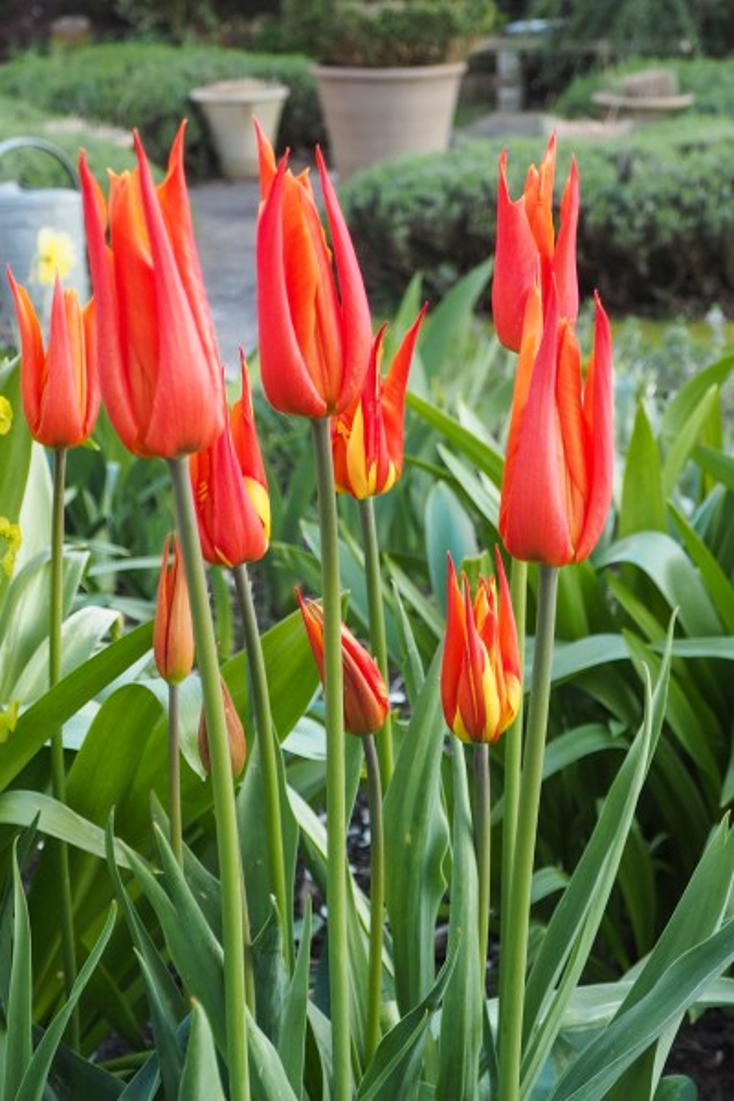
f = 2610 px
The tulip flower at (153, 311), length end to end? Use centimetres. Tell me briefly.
close to 8.1 cm
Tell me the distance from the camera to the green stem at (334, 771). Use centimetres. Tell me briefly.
About 68.8 cm.
